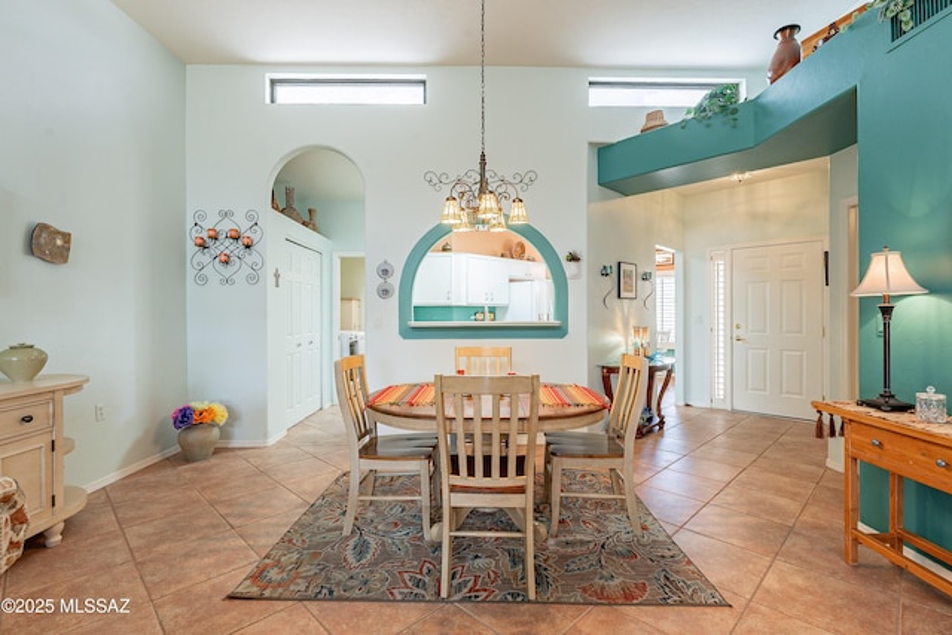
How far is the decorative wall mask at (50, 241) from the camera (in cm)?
267.2
